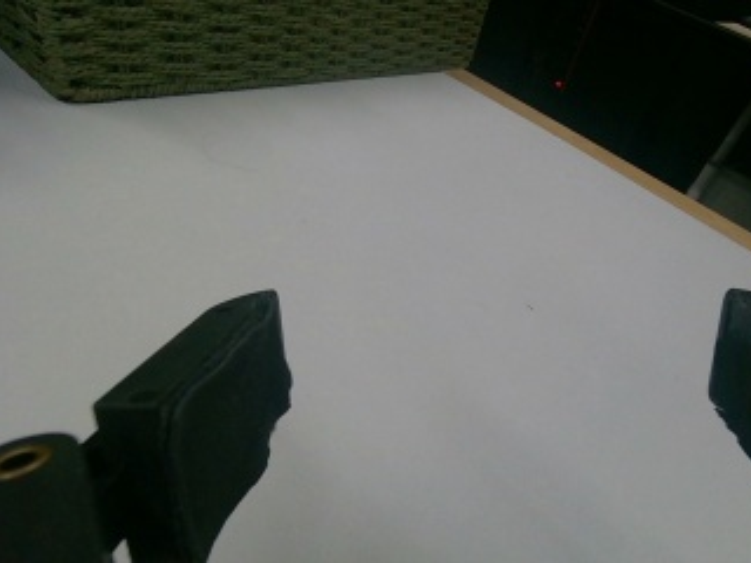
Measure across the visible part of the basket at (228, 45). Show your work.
Actual size ≈ 36.4 cm
Opposite edges: (5, 51), (472, 51)
Size in the image = 472 - 5 = 467 px
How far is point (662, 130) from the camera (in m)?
1.53
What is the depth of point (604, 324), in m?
0.26
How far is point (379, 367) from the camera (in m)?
0.20
